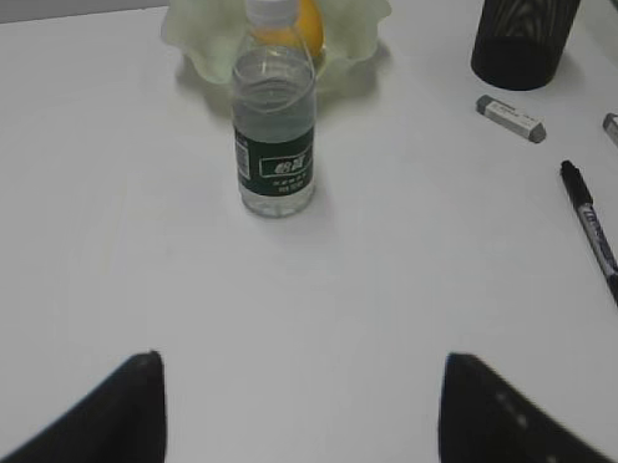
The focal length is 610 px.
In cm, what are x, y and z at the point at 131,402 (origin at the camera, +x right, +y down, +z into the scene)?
(-2.9, 2.8, 9.8)

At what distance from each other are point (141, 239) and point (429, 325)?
21.7cm

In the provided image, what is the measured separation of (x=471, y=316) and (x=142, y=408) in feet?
1.107

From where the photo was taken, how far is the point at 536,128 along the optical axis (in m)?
0.522

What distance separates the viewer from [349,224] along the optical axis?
464mm

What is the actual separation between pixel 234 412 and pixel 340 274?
0.404ft

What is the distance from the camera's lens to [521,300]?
420 mm

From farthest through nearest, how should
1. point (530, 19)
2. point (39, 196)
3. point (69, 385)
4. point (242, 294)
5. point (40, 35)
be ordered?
1. point (40, 35)
2. point (530, 19)
3. point (39, 196)
4. point (242, 294)
5. point (69, 385)

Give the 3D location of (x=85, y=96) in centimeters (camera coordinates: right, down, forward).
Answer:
(-20.9, -12.6, 56.8)

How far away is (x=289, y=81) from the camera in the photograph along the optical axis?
387 mm

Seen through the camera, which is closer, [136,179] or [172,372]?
[172,372]

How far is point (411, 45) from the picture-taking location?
2.044ft

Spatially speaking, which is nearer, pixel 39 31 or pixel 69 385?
pixel 69 385

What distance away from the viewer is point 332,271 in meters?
0.434

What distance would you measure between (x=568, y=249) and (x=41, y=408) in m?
0.369

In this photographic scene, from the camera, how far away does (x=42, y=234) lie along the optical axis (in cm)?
45.7

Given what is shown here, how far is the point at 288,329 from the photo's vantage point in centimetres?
40.3

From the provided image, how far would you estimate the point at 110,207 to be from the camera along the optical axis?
1.558ft

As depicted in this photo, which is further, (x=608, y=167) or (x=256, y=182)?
(x=608, y=167)

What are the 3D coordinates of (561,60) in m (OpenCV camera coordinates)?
(0.242, -0.165, 0.604)

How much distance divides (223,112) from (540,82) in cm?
28.9

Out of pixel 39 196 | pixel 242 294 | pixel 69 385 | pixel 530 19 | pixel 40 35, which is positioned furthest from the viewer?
pixel 40 35

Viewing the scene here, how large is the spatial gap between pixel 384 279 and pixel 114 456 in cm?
34.9
